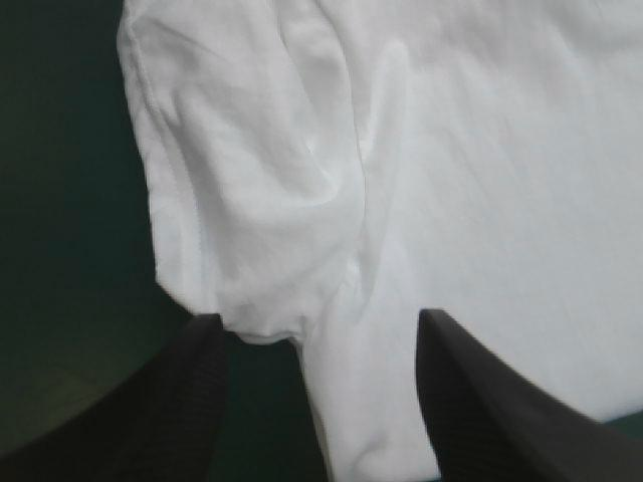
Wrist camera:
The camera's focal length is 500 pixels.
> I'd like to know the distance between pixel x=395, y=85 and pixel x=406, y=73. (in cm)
Best guess: 1.0 centimetres.
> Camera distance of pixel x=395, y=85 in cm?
Maybe 23.5 centimetres.
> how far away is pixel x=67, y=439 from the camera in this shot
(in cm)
I'd say 6.9 centimetres.
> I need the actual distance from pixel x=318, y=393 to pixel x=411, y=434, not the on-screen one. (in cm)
It comes to 4.3 centimetres.
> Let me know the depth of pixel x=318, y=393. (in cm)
The depth is 21.0 centimetres.
